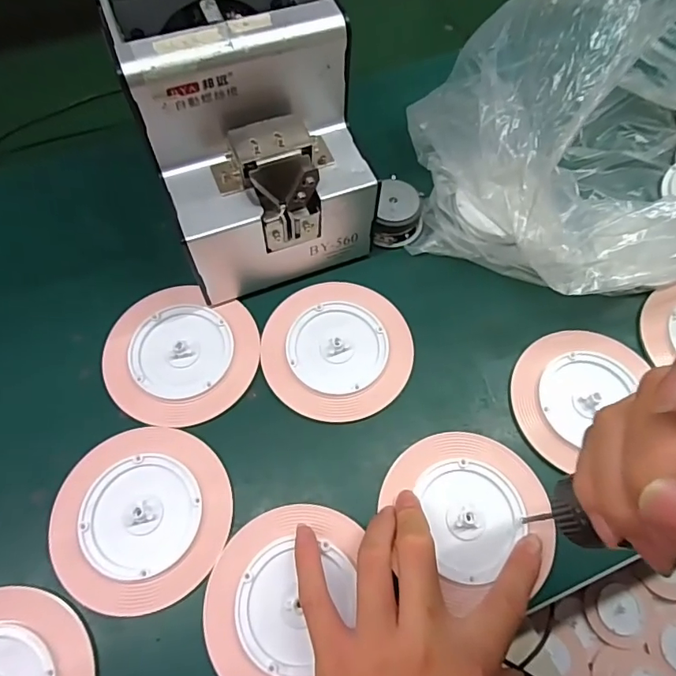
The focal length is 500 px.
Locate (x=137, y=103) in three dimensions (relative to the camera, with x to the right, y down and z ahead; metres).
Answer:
(-0.105, -0.123, 0.265)

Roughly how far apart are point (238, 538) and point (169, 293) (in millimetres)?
174

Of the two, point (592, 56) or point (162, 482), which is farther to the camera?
point (162, 482)

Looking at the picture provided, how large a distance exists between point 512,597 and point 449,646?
4.9 centimetres

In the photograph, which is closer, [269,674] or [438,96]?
[269,674]

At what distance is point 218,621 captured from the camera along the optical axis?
0.894 feet

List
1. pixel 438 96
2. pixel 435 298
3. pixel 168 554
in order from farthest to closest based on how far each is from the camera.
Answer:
pixel 438 96 > pixel 435 298 > pixel 168 554

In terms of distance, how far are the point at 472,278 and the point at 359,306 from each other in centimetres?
8.7

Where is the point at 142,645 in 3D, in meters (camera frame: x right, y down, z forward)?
(-0.105, 0.164, 0.269)

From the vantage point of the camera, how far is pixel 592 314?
0.360 meters

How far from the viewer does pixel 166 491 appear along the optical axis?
0.989ft

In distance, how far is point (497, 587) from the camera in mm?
262

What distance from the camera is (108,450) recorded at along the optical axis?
30.8 cm

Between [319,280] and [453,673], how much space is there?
0.247 meters

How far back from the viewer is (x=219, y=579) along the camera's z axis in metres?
0.282

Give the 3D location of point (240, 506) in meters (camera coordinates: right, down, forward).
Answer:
(-0.058, 0.100, 0.301)

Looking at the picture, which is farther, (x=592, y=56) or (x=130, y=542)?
(x=130, y=542)

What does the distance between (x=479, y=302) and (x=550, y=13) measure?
177 mm

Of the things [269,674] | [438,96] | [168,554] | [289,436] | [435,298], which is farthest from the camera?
[438,96]

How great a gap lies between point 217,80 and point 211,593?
280 mm

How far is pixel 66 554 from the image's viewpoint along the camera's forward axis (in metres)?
0.284

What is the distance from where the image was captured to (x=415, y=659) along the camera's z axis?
22.4cm

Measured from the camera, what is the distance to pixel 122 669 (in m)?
0.265
